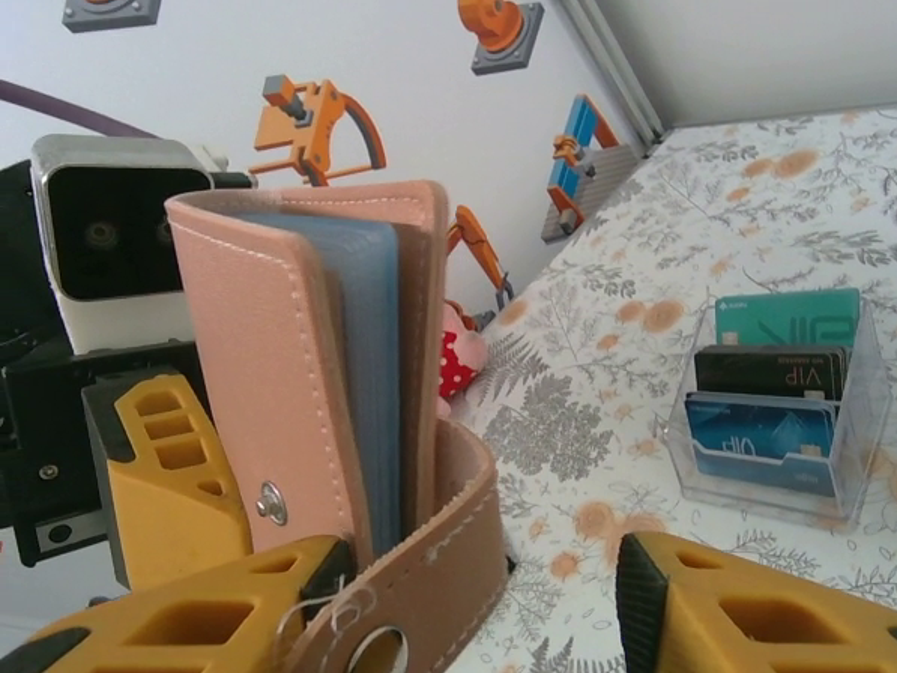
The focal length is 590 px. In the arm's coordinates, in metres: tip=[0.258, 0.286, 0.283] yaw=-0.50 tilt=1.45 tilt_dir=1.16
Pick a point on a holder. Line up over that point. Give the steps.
Holder: pixel (813, 490)
Where the gripper would land: (486, 563)
Error right in the image ≈ 0.047 m
Error up in the image ≈ 0.166 m
Image right, in the arm's axes = (cos(yaw), sin(yaw)) = (cos(-0.50), sin(-0.50)) = (0.878, -0.479)
Image up, in the arm's axes = (-sin(yaw), cos(yaw)) = (0.479, 0.878)
Move = error right × image right + error up × image up = 0.047 × (0.878, -0.479) + 0.166 × (0.479, 0.878) = (0.121, 0.123) m
Target = tip + move = (0.258, 0.286) + (0.121, 0.123) = (0.379, 0.409) m
Length of the move = √(0.121² + 0.123²) = 0.173 m
Lined up before moving (within 0.02 m)? 0.173 ≥ 0.02, so no
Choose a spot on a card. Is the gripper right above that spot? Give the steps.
Card: pixel (800, 317)
Where the gripper would land: (486, 563)
Error right in the image ≈ 0.091 m
Error up in the image ≈ 0.248 m
Image right, in the arm's axes = (cos(yaw), sin(yaw)) = (cos(-0.50), sin(-0.50)) = (0.878, -0.479)
Image up, in the arm's axes = (-sin(yaw), cos(yaw)) = (0.479, 0.878)
Move = error right × image right + error up × image up = 0.091 × (0.878, -0.479) + 0.248 × (0.479, 0.878) = (0.199, 0.174) m
Target = tip + move = (0.258, 0.286) + (0.199, 0.174) = (0.457, 0.460) m
Length of the move = √(0.199² + 0.174²) = 0.264 m
Lined up (within 0.02 m)? 0.264 ≥ 0.02, so no
